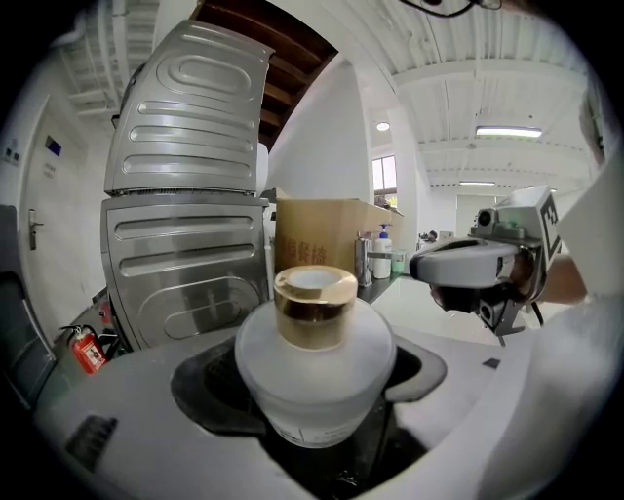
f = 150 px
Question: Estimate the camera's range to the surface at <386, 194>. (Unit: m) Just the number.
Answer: 5.279

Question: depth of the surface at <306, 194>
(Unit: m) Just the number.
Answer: 1.418

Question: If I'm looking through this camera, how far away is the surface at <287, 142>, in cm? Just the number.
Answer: 153.9

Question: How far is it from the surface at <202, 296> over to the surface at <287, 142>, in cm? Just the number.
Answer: 185.8

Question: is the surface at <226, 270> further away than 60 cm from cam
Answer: no

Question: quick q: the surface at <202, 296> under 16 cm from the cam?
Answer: no

